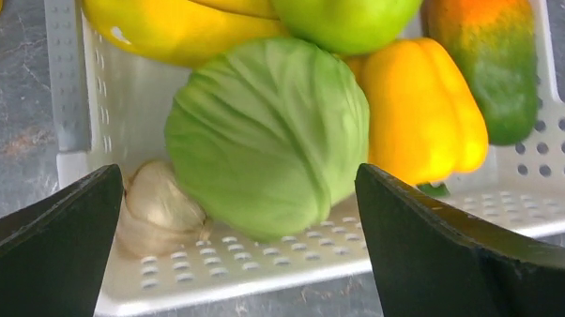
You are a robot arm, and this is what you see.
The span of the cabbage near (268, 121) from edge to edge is 0.093 metres.
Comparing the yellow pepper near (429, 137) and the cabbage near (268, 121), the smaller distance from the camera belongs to the cabbage.
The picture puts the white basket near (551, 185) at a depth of 0.261 metres.
